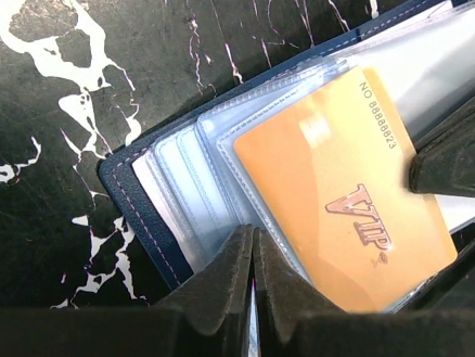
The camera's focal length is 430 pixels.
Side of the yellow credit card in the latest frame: right.
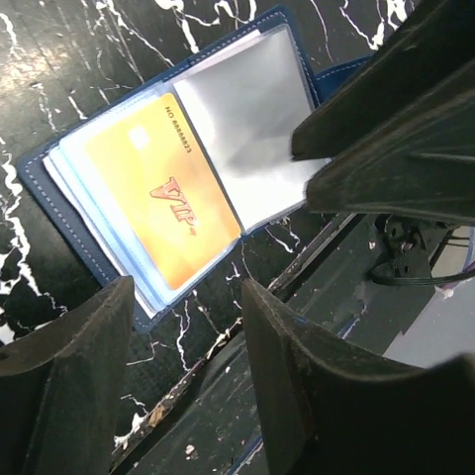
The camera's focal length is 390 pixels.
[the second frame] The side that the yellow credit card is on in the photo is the left.
